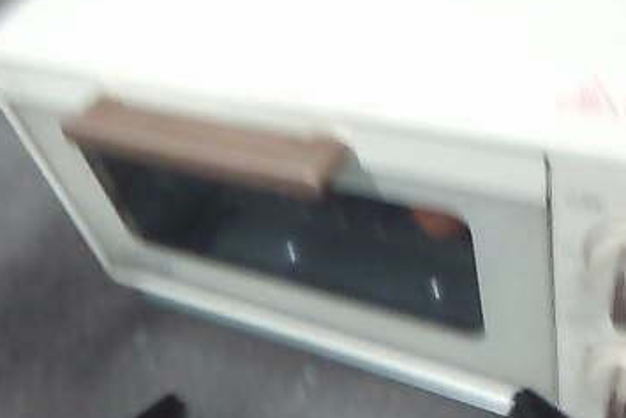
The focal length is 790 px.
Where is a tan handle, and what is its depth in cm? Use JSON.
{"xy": [265, 159], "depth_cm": 31.2}
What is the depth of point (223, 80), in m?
0.331
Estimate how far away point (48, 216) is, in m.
0.618
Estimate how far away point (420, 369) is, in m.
0.421
